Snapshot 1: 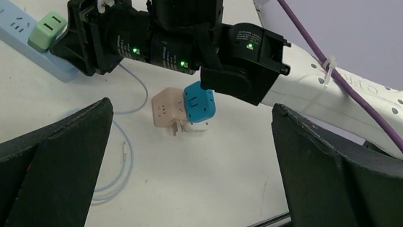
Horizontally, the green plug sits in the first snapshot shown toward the left.
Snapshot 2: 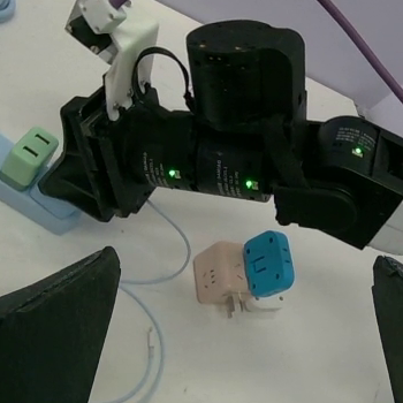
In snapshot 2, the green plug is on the left.
